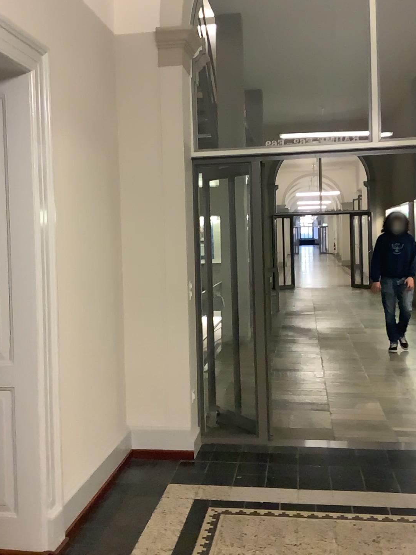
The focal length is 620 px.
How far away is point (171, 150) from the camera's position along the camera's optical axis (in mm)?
4270

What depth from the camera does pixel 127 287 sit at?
4439 mm

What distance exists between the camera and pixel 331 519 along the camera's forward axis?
3416 millimetres

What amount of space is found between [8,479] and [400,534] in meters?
1.98

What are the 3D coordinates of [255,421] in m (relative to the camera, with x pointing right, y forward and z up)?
(0.36, 4.77, -1.09)

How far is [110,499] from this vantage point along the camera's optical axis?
12.3 feet

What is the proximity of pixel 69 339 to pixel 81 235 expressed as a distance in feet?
2.00

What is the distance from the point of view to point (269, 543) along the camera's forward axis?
318 centimetres

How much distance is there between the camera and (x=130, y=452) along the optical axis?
4482mm

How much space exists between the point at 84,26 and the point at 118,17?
0.70 meters

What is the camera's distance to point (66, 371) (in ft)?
11.0

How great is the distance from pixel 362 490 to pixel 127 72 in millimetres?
3157

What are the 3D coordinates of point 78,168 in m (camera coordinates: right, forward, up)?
(-0.75, 3.53, 0.63)

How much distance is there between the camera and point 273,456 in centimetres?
438

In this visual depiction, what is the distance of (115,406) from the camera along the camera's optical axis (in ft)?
14.4

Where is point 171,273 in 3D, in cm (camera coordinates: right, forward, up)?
(-26, 433, 3)

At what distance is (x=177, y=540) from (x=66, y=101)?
2.38 meters
